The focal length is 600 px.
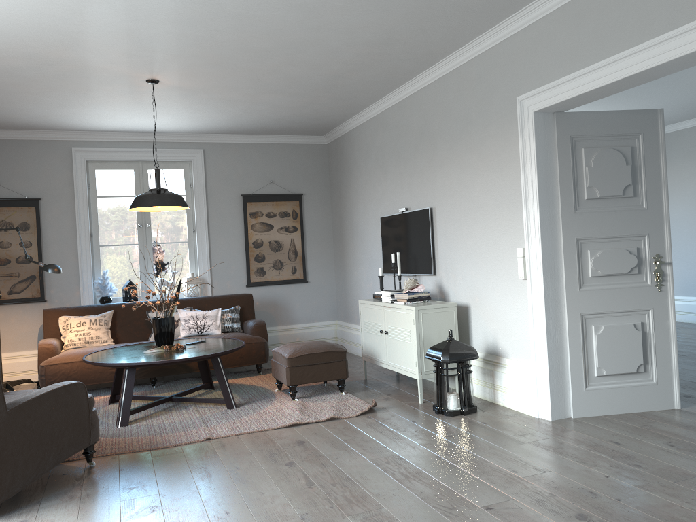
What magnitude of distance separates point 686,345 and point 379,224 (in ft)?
11.8

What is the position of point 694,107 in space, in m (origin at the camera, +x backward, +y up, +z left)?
(-7.28, 1.81, -4.18)

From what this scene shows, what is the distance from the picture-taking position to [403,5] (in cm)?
380

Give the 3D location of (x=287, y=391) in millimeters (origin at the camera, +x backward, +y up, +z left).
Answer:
(-5320, -1189, 531)

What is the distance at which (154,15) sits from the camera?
375cm

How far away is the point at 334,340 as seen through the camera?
7.77 m

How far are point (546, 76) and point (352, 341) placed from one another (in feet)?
13.8

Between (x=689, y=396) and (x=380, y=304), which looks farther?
(x=380, y=304)

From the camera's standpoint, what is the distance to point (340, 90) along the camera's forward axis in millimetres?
5650

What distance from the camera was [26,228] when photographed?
6.52 m

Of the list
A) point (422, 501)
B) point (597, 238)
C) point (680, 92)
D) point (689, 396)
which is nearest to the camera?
point (422, 501)

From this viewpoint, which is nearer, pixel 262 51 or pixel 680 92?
pixel 262 51

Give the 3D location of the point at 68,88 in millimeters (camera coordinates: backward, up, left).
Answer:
(-5109, 1433, 2365)

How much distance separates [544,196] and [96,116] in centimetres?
450

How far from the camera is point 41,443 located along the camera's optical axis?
320cm

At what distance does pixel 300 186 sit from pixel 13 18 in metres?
4.31

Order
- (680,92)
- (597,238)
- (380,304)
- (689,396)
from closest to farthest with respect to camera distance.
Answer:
(597,238) → (689,396) → (380,304) → (680,92)

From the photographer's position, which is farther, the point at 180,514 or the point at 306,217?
the point at 306,217

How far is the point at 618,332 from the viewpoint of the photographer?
13.4ft

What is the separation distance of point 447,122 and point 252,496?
3.36 meters

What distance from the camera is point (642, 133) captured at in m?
4.12

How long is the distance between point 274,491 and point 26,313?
15.4 ft

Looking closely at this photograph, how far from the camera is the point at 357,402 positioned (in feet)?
15.6
